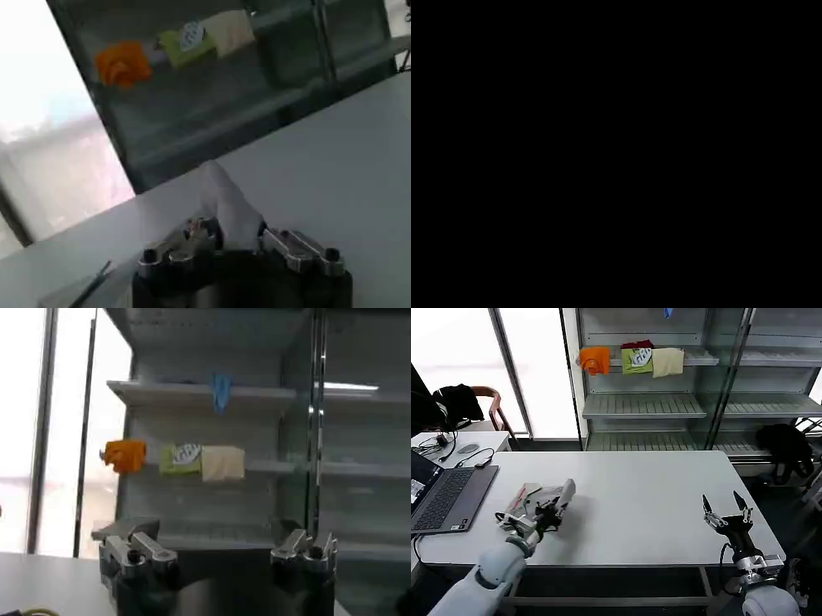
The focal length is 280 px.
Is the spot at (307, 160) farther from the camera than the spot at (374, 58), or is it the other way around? The spot at (374, 58)
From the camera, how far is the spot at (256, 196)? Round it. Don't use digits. Forty-one centimetres
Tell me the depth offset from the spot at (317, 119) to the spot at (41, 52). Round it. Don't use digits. Eighty centimetres
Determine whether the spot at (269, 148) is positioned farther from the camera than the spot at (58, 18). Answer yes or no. No
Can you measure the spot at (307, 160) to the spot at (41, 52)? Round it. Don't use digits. One hundred forty-nine centimetres
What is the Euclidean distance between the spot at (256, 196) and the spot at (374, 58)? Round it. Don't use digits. One hundred forty-two centimetres
